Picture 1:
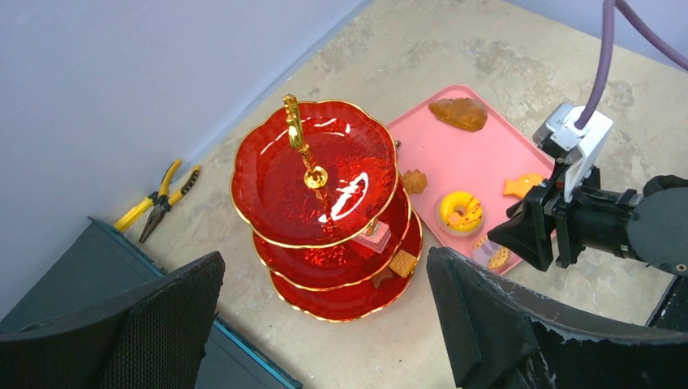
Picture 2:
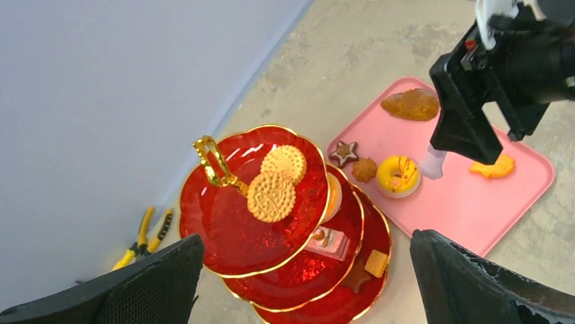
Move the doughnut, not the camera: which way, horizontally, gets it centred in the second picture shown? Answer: left
